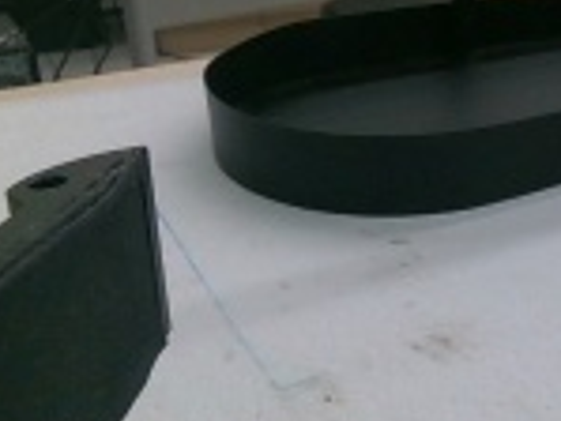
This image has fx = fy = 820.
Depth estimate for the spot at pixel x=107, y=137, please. 36.0 cm from the camera.
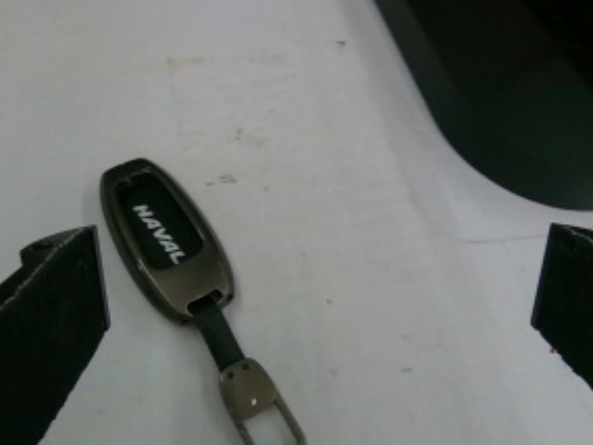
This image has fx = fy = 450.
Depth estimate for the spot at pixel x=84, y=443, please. 16.4 cm from the camera.
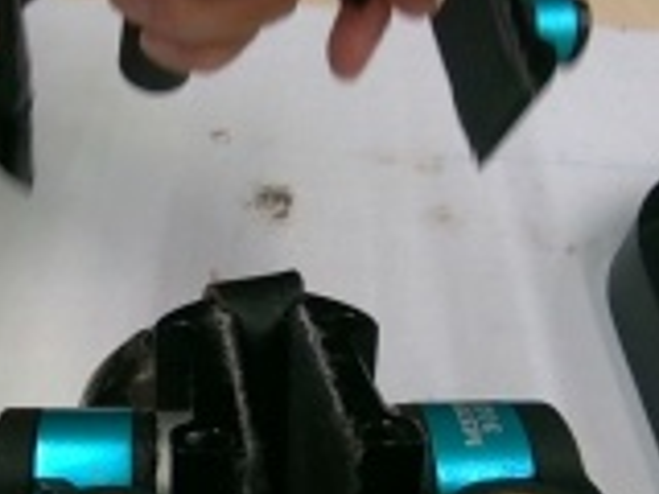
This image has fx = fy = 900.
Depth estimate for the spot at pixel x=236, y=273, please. 35.9 cm from the camera.
